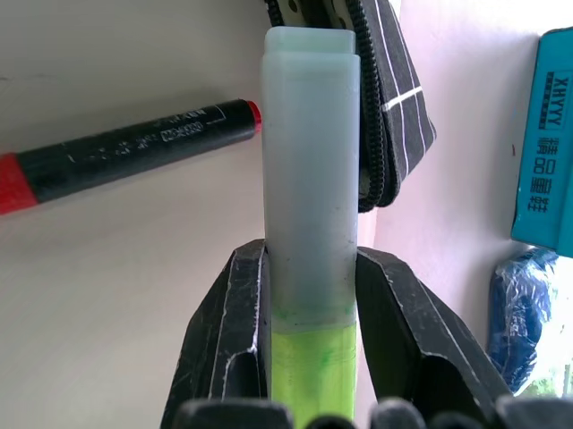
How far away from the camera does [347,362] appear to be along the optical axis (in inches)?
3.89

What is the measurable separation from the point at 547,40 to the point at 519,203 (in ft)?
0.484

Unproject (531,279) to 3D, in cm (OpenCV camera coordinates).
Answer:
(24.2, 6.3, 34.0)

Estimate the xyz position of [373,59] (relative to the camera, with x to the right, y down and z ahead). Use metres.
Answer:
(0.028, -0.047, 0.107)

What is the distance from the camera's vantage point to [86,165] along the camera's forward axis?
0.113 metres

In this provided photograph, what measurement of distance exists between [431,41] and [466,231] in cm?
16.9

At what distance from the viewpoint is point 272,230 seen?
0.091 meters

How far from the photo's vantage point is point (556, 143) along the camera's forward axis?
31.7 cm

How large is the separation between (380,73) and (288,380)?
96 millimetres

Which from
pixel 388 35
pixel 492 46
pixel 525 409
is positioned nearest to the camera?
pixel 525 409

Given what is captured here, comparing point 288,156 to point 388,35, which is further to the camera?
point 388,35

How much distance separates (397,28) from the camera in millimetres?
128

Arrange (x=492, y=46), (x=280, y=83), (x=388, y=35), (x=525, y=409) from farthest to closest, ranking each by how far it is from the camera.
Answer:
(x=492, y=46)
(x=388, y=35)
(x=280, y=83)
(x=525, y=409)

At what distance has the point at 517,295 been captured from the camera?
33.7cm

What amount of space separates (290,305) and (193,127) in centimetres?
7.7

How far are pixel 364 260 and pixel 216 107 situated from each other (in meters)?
0.087

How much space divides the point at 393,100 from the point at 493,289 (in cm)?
31.6

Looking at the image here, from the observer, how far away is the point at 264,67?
85mm

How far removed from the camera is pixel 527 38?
306 mm

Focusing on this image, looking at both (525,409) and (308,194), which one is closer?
(525,409)

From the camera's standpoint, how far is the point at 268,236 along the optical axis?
9.3 centimetres

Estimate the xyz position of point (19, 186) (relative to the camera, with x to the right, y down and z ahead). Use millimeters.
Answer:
(-79, -8, 105)
